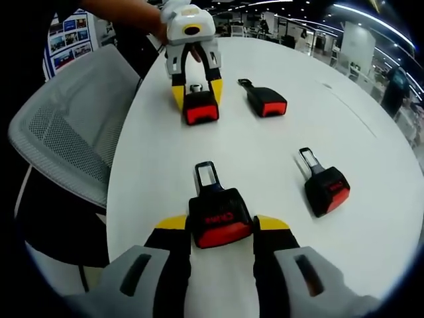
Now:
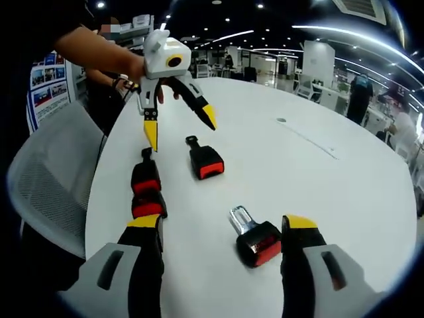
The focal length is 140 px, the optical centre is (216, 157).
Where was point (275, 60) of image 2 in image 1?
[313, 34]
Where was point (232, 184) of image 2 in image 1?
[292, 127]
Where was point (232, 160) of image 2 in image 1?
[289, 106]
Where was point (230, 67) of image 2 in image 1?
[266, 32]
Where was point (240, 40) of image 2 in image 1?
[277, 8]
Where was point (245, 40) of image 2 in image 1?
[283, 8]
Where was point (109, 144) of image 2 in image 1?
[147, 85]
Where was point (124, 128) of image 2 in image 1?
[163, 72]
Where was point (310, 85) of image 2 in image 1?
[348, 65]
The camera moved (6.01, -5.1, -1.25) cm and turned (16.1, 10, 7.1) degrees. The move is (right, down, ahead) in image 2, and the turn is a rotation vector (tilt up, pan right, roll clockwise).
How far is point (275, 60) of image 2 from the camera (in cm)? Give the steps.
Match in image 1: (313, 34)
Lens distortion: too large to triangulate
Estimated depth ≈ 451.6 cm
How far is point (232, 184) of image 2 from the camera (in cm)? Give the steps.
Match in image 1: (292, 127)
Lens distortion: too large to triangulate
Estimated depth ≈ 25.2 cm
